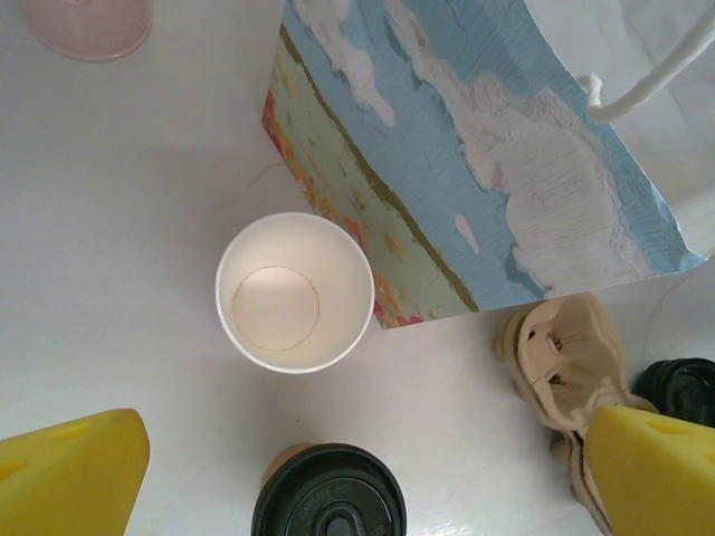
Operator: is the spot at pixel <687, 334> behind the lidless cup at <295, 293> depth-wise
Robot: Yes
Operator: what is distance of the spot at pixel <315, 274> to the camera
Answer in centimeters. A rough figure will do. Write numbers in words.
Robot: Thirty-one centimetres
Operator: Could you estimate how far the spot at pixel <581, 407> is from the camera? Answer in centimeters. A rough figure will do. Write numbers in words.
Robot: Thirty-six centimetres
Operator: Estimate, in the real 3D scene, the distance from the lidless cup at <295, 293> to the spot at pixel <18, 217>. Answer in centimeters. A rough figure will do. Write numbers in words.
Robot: Twenty centimetres
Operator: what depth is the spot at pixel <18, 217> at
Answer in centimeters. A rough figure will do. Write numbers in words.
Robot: Thirty-one centimetres
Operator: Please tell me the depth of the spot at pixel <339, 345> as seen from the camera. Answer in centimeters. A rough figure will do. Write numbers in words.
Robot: Twenty-five centimetres
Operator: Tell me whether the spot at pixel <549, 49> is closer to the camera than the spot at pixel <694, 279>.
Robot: Yes
